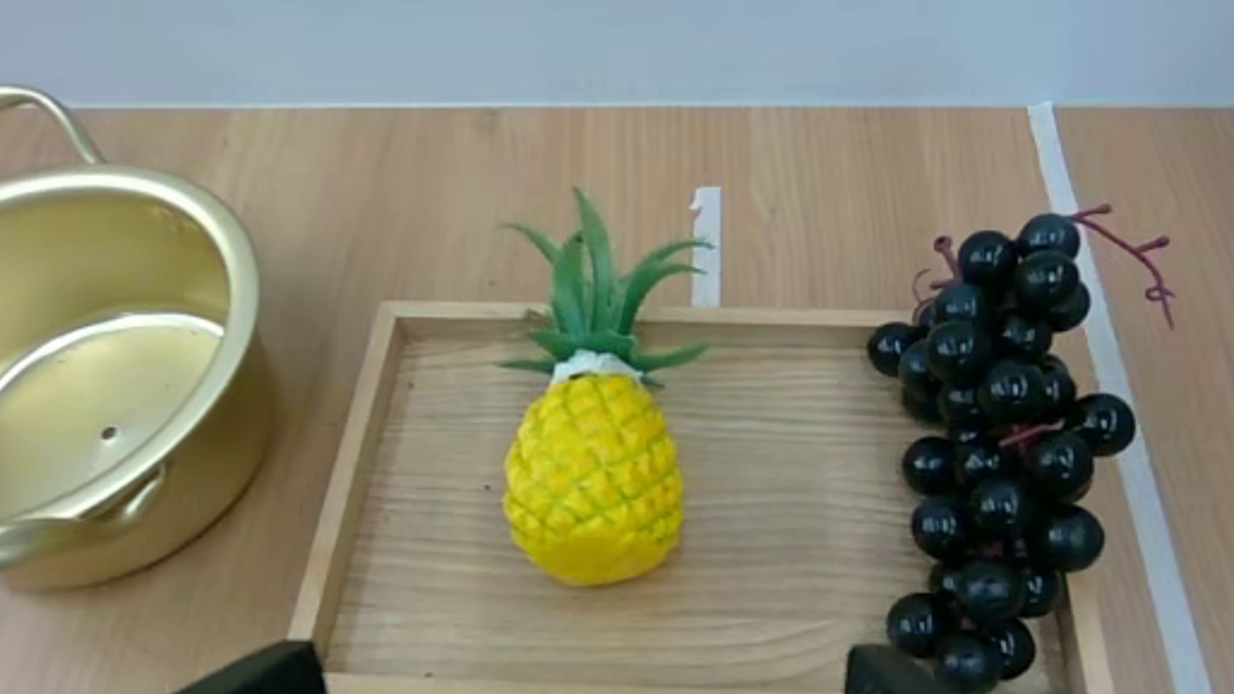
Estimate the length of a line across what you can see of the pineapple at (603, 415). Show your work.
Real size ≈ 12.3 cm
Opposite edges: (599, 585), (609, 237)
Size in pixels = √((609 - 599)² + (585 - 237)²) = 348 px
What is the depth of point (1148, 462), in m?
0.354
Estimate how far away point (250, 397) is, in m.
0.337
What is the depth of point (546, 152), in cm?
45.2
